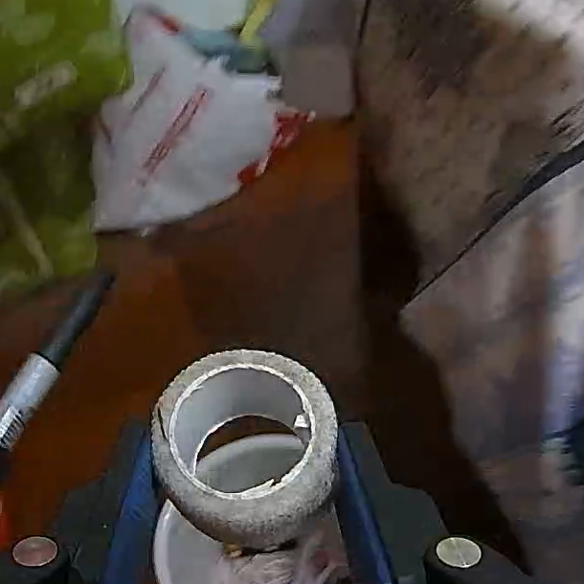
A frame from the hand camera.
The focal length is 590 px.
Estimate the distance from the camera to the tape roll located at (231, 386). About 12.2 cm.
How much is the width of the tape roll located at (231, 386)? About 3.5 cm.
